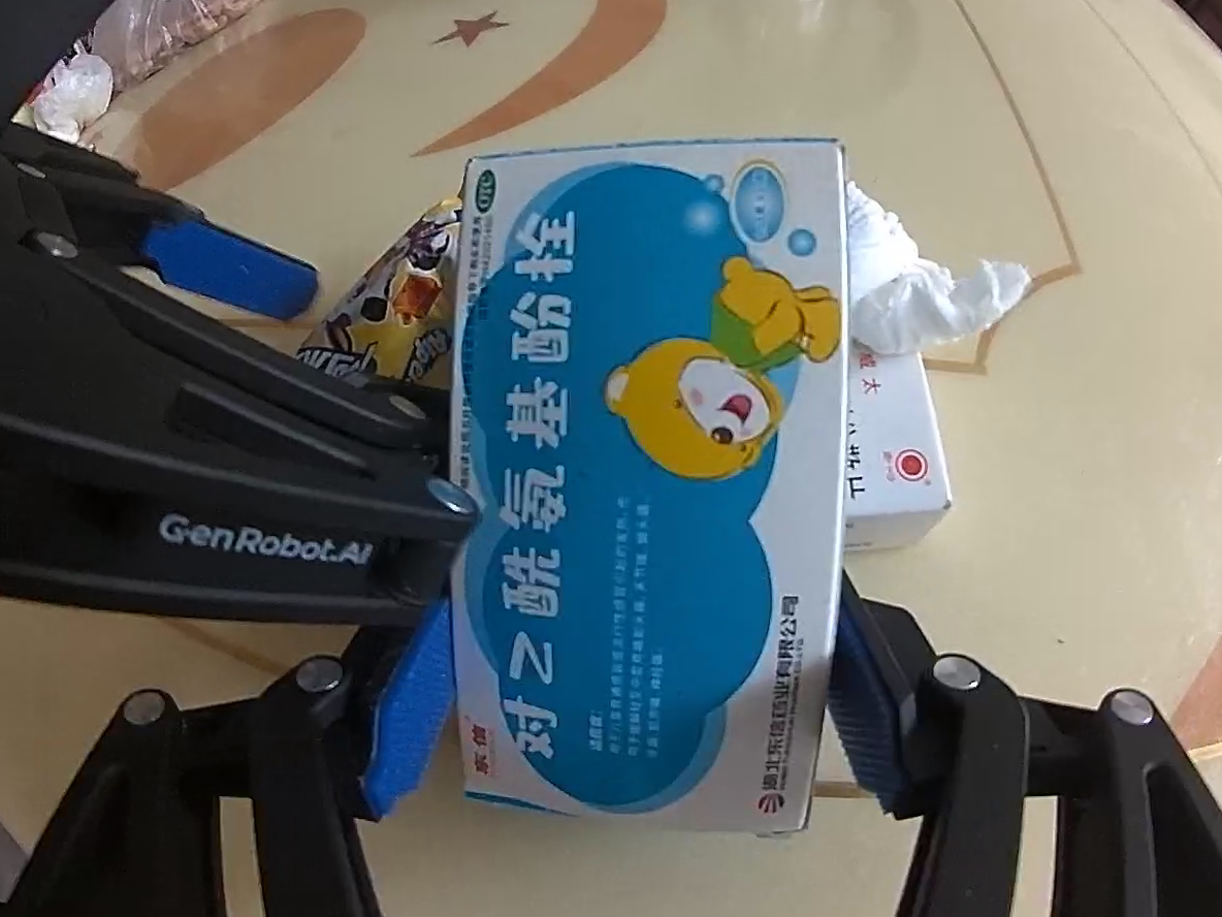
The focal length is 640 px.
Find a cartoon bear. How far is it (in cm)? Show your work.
Location: (699, 404)
Opposite edges: (646, 452), (818, 286)
Size in pixels = √((818 − 646)² + (452 − 286)²) = 239 px
True size ≈ 3.3 cm
Distance from the camera = focal length × true size / size in pixels = 640 × 3.3 / 239 = 8.8 cm
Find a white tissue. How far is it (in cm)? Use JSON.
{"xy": [911, 306], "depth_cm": 10.5}
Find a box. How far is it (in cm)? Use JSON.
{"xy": [647, 417], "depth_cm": 8.8}
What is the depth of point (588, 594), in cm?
8.7
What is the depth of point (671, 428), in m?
0.087
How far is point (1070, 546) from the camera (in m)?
0.116
